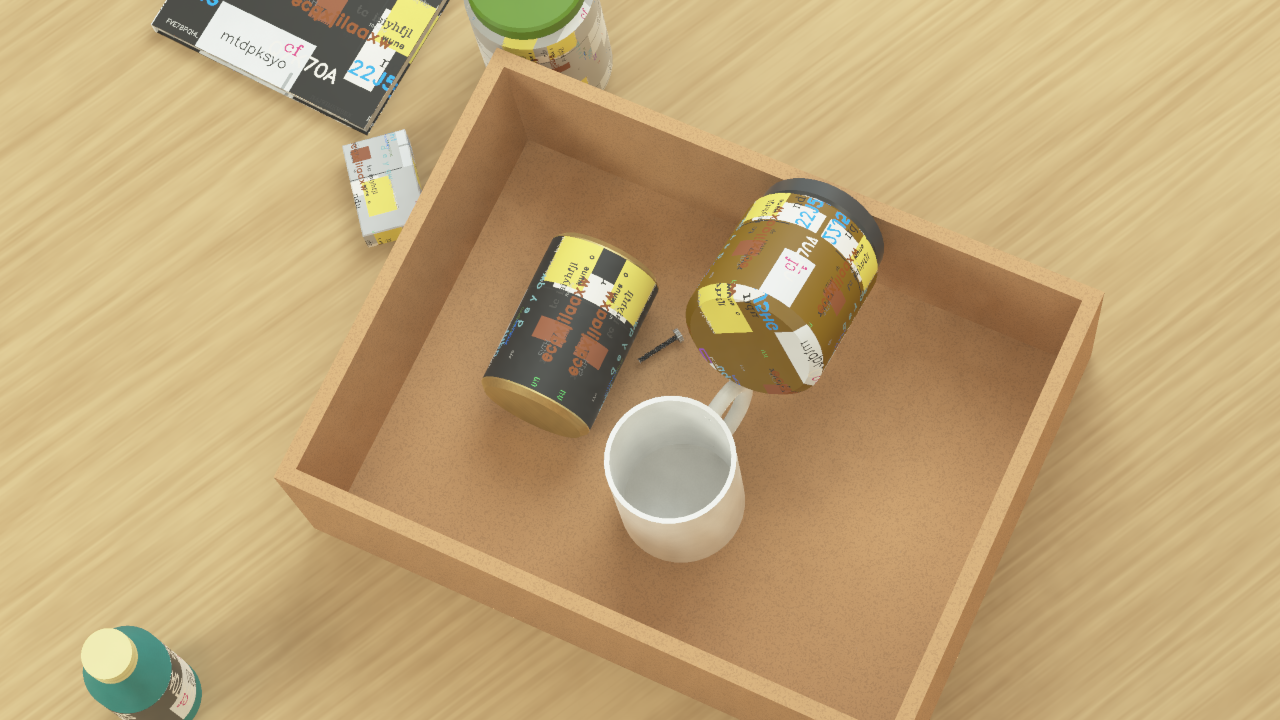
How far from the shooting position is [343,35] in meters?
1.838

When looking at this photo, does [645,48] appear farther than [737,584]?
Yes

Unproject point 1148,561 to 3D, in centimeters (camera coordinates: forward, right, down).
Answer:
(169.4, 31.1, 12.3)

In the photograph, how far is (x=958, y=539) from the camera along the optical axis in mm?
1705

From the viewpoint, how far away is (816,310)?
1596mm

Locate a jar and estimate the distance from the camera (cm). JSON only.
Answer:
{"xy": [786, 286], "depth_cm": 159.1}

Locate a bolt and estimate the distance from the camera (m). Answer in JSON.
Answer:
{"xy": [663, 345], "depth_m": 1.755}

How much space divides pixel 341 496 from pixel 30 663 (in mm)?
259

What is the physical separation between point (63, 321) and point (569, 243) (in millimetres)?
348

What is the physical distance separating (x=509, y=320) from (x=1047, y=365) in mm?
342

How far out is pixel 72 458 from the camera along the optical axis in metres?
1.776

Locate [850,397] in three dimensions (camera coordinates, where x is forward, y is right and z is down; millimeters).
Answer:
(1739, 132, 24)

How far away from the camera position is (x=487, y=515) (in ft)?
5.698

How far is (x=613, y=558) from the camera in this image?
1.721 metres

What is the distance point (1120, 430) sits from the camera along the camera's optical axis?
172.0cm

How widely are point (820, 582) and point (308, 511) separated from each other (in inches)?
12.47

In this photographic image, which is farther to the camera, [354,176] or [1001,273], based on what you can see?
[354,176]

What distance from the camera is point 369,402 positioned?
171.7 cm
